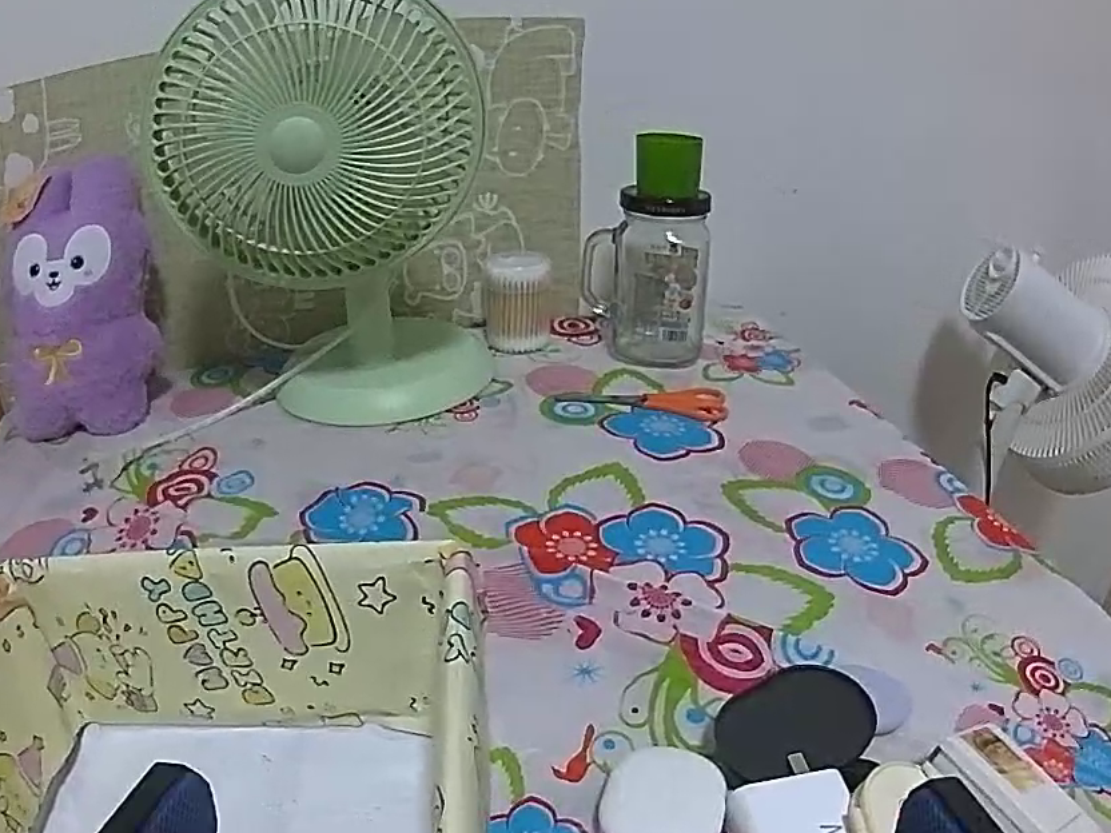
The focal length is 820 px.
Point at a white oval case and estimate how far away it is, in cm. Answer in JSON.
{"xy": [658, 809], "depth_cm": 28.9}
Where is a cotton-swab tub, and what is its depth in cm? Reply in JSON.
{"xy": [518, 302], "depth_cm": 66.4}
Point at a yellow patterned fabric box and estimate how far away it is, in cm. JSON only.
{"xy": [302, 673], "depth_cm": 31.0}
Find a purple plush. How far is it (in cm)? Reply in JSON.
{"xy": [82, 299], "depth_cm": 53.0}
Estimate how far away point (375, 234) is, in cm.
47.6
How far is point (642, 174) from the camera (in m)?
0.58
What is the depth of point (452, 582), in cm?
27.3
